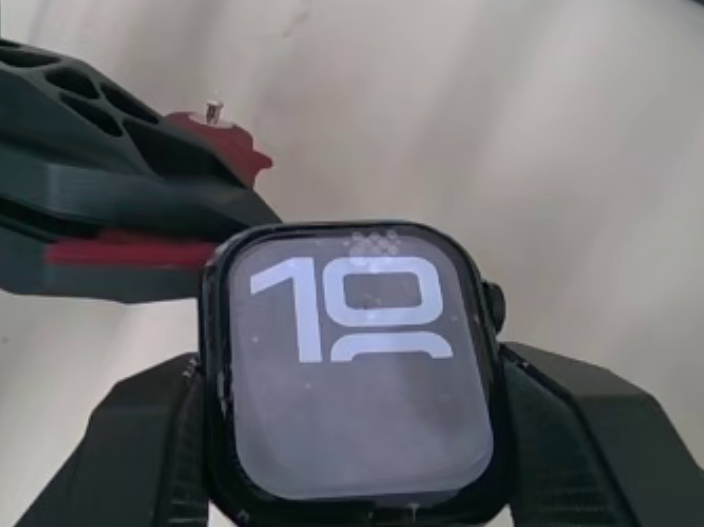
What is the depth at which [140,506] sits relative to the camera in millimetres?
64

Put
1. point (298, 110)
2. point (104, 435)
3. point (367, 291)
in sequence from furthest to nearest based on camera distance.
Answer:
point (298, 110)
point (367, 291)
point (104, 435)

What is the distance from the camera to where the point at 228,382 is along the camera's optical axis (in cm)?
9.1

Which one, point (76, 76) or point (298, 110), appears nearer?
point (76, 76)

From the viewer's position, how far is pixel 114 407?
0.257 ft

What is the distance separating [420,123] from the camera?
0.594 feet

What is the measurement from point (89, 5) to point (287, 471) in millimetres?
240

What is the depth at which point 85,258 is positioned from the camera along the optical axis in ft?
0.344

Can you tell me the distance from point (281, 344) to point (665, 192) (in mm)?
81

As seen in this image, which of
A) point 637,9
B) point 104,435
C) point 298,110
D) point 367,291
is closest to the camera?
point 104,435

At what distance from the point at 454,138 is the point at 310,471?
0.103m

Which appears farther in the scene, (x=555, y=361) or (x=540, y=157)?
(x=540, y=157)

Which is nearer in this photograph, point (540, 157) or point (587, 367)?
point (587, 367)

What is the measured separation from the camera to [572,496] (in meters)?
0.075

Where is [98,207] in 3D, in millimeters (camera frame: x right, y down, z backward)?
(-33, -7, -104)

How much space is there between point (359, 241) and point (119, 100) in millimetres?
42

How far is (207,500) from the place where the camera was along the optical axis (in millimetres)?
87

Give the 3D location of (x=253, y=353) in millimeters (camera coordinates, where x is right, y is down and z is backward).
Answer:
(-11, 10, -92)

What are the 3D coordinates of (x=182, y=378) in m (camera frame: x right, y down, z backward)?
(-0.018, 0.012, -0.087)

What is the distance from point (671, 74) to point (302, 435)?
9.5 centimetres

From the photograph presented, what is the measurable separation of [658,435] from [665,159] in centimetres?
8.2

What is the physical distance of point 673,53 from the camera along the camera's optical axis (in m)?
0.144

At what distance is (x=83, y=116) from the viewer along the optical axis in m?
0.107
